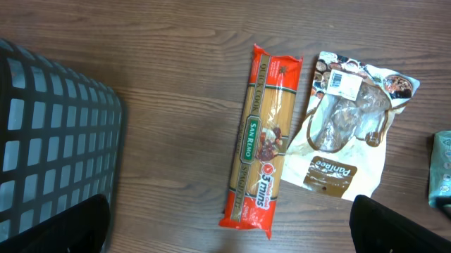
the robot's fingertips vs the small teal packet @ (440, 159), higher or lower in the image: lower
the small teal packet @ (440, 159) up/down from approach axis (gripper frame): down 132 mm
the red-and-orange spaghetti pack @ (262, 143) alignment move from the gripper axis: right 57 mm; down 114 mm
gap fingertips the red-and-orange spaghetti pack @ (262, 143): 280 mm
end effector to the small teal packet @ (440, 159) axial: 231 mm
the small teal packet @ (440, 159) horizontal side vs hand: right
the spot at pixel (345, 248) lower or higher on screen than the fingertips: lower
